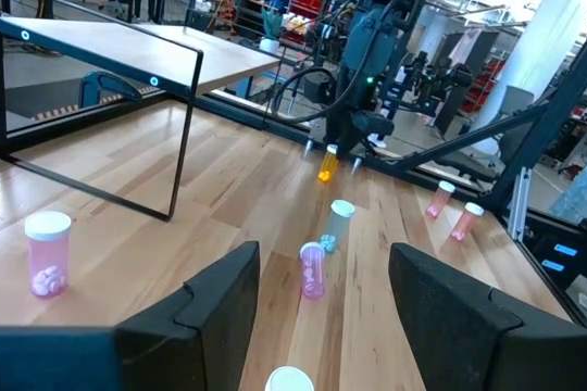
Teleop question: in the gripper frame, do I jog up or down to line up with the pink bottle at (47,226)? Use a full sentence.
To aim directly at the pink bottle at (47,226), the end effector must shift, in its own frame, down.
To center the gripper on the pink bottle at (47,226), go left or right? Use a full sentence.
The lateral correction needed for the pink bottle at (47,226) is to the left.
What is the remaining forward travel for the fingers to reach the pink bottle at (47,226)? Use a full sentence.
The forward distance from the fingertips along the approach axis to the pink bottle at (47,226) is 12 centimetres.
